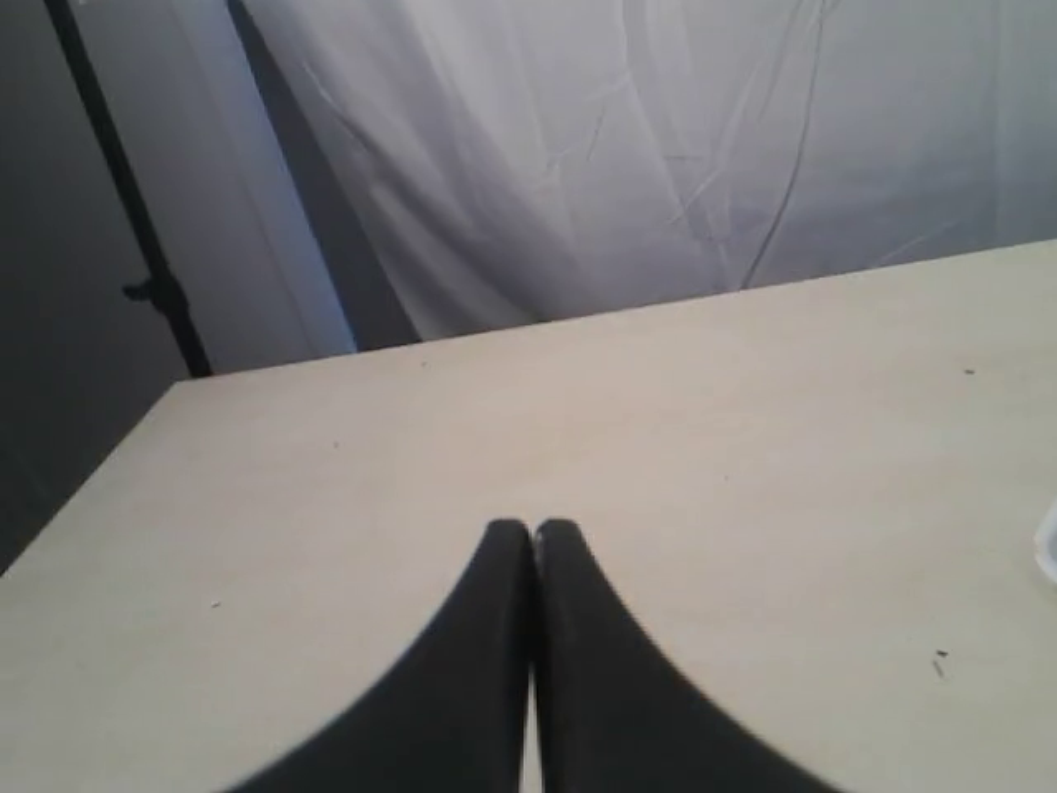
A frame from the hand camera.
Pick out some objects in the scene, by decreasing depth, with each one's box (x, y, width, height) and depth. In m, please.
black metal pole: [45, 0, 168, 378]; 0.824 m
white plastic sheet: [248, 0, 809, 337]; 0.800 m
white plate: [1036, 502, 21, 81]; 0.377 m

